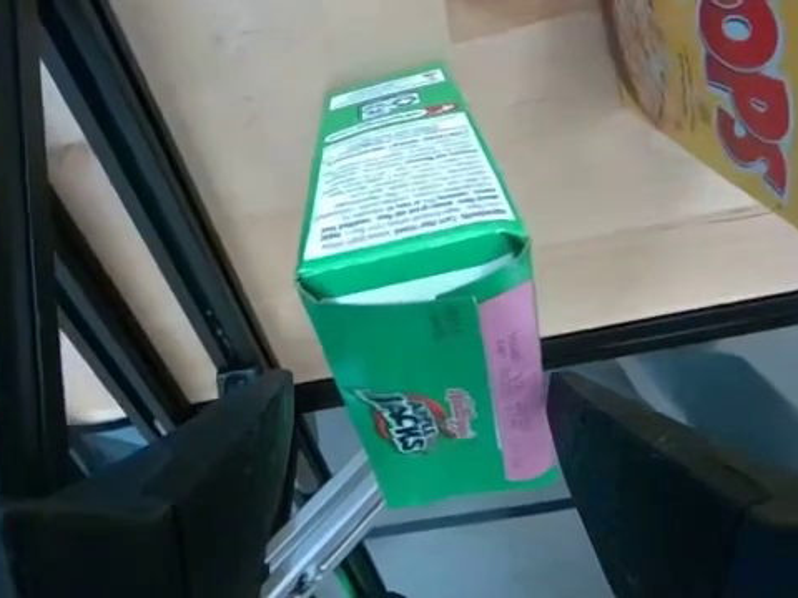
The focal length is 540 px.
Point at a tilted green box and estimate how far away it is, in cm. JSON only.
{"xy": [418, 299], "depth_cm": 9.4}
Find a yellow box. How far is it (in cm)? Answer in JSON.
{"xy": [742, 100], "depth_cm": 12.3}
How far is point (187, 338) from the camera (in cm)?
25.8
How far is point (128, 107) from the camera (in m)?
0.186
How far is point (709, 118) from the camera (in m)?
0.141
